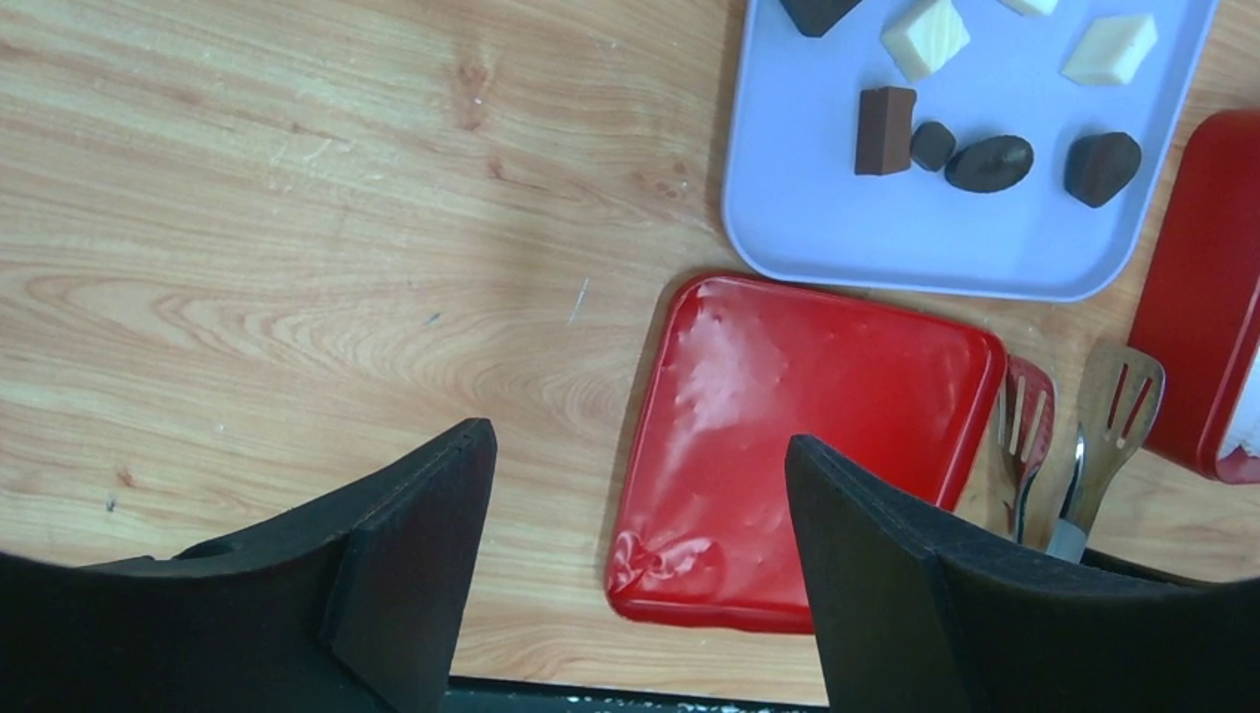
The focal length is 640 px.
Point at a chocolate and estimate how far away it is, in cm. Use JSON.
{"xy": [886, 107], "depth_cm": 26.8}
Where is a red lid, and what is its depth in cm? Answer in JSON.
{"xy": [1196, 326], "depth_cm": 32.3}
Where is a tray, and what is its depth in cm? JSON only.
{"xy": [828, 226], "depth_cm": 29.9}
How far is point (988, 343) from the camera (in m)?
0.33
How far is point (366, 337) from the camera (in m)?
0.28
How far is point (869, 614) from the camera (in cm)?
9.4
